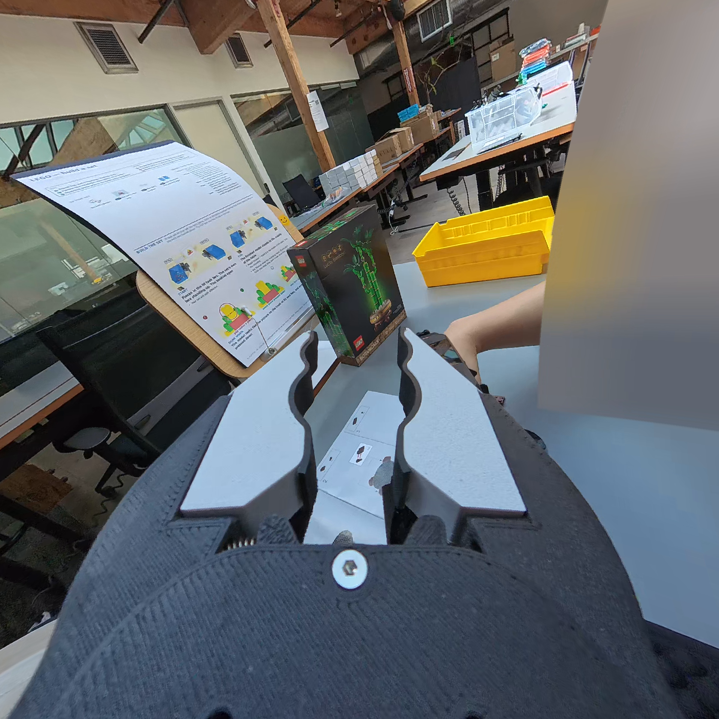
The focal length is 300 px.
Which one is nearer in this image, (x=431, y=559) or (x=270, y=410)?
(x=431, y=559)

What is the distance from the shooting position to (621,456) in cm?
33.0

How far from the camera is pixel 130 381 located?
3.584 ft

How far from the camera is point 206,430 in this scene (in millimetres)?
82

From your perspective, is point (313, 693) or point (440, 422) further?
point (440, 422)

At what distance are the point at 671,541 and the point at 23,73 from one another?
5084 mm

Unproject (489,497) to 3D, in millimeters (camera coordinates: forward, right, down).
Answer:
(65, 28, 30)

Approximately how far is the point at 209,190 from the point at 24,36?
454.2 centimetres

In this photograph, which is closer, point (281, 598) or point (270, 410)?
point (281, 598)

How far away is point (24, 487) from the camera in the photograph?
6.193 feet

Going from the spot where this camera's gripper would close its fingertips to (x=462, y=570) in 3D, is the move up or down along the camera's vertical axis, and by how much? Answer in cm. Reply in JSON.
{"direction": "down", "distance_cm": 4.9}

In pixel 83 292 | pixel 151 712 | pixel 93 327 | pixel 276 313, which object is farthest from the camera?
pixel 83 292

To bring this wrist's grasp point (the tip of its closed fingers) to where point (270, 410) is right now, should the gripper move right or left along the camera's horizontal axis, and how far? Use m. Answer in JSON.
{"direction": "left", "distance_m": 0.025}

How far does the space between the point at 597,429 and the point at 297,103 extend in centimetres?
537.3

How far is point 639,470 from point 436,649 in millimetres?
399

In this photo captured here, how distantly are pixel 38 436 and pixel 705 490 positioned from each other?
1.890m

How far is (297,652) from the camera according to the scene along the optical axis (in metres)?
0.042

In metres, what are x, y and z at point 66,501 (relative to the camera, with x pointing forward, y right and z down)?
(2.006, -1.949, 0.945)

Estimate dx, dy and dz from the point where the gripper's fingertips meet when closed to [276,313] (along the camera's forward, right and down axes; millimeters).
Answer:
(415, -155, -72)

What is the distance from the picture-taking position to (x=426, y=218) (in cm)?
418.0

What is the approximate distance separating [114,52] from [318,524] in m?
5.449

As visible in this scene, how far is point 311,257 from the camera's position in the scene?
1.644 ft

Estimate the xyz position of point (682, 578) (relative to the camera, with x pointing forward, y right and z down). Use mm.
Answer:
(246, 263, 178)

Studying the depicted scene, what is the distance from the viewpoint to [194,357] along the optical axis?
4.428 feet

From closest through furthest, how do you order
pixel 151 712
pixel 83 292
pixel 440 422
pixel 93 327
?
pixel 151 712 < pixel 440 422 < pixel 93 327 < pixel 83 292

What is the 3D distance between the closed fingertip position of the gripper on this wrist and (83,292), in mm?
4371

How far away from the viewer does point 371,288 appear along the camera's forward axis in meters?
0.619
